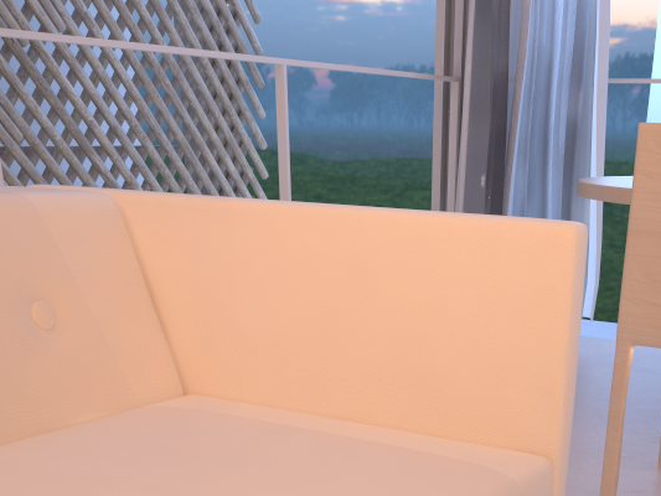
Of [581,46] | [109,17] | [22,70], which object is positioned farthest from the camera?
[109,17]

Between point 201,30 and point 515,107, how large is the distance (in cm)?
244

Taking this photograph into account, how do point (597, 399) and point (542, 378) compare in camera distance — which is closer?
point (542, 378)

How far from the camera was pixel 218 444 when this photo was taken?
0.68m

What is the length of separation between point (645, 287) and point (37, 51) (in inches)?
115

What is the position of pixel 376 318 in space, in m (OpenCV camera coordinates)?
(0.03, 0.05, 0.76)

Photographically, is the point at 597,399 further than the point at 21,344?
Yes

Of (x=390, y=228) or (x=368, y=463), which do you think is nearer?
(x=368, y=463)

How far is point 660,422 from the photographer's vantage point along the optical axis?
5.20 feet

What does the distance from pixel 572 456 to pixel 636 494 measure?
0.56ft

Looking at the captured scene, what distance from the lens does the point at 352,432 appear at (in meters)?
0.73

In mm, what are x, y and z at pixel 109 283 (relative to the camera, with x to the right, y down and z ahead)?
(-167, 29, 845)

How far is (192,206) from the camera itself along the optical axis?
0.85 meters

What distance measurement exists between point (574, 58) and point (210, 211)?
1.45 m

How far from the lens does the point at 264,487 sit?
59 cm

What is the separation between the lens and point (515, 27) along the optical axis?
7.38 feet

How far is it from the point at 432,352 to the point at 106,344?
25 cm

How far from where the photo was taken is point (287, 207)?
2.63 ft

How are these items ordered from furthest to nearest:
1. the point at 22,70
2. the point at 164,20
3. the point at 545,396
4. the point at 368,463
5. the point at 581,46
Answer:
the point at 164,20, the point at 22,70, the point at 581,46, the point at 545,396, the point at 368,463

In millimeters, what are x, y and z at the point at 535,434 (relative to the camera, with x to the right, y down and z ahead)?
(138, 117, 698)

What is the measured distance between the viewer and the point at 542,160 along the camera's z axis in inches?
86.9

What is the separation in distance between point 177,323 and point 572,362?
334 millimetres

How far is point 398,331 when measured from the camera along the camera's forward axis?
754mm
